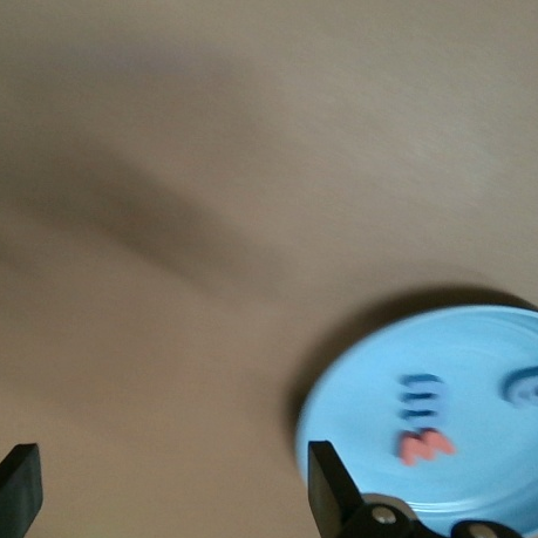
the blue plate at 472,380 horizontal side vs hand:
right
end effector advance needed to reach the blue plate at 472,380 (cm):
12.2
